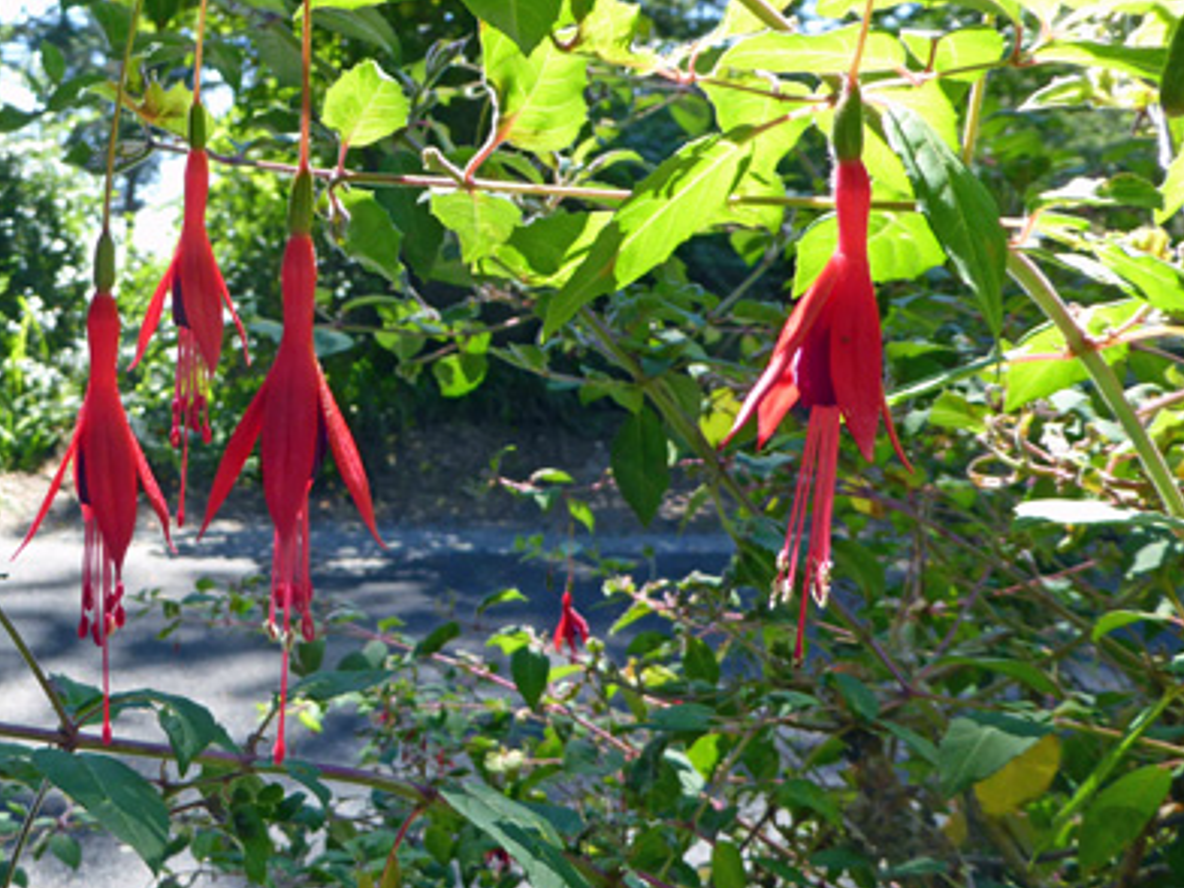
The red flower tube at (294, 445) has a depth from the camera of 20.7 cm.
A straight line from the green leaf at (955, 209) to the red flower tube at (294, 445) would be 9.1 cm long.
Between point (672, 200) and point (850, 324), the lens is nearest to point (850, 324).
